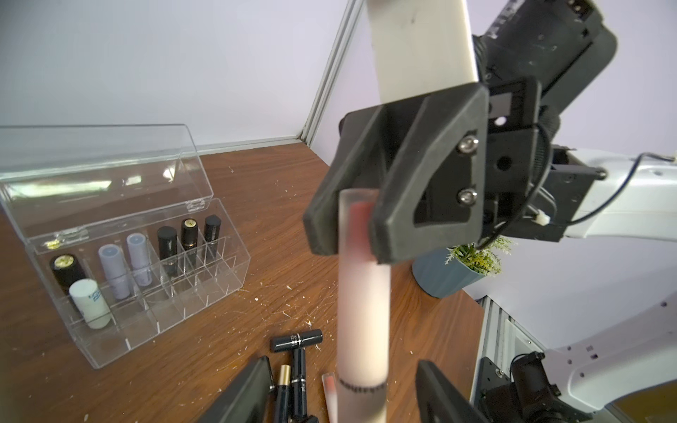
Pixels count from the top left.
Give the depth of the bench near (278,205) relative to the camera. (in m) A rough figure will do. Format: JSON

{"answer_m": 0.53}

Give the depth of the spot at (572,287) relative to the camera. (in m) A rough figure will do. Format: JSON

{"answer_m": 0.53}

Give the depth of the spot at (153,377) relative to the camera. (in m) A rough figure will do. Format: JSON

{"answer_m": 0.27}

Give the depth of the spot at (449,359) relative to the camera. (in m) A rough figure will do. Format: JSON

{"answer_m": 0.46}

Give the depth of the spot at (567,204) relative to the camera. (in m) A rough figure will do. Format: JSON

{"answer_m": 0.18}

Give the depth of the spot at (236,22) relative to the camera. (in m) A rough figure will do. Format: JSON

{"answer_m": 0.44}

